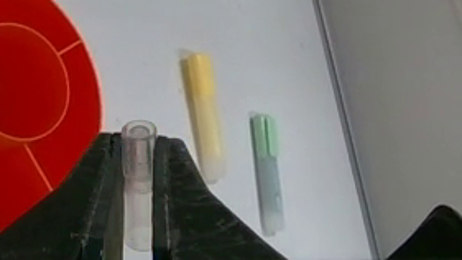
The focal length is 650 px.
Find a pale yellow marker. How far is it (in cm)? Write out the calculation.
Pixel: (199, 76)
Edges: (195, 53), (216, 179)
Apparent size = sqrt((216 - 195)^2 + (179 - 53)^2) = 128 px
Physical size ≈ 11.8 cm
Distance from the camera = focal length * physical size / apparent size = 650 * 11.8 / 128 = 59.9 cm
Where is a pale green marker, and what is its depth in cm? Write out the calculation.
Pixel: (265, 127)
Edges: (262, 115), (274, 234)
Apparent size = sqrt((274 - 262)^2 + (234 - 115)^2) = 120 px
Physical size ≈ 12.0 cm
Distance from the camera = focal length * physical size / apparent size = 650 * 12.0 / 120 = 65.0 cm
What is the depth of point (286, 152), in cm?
69.4
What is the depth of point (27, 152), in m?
0.343
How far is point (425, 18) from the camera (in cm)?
81.0
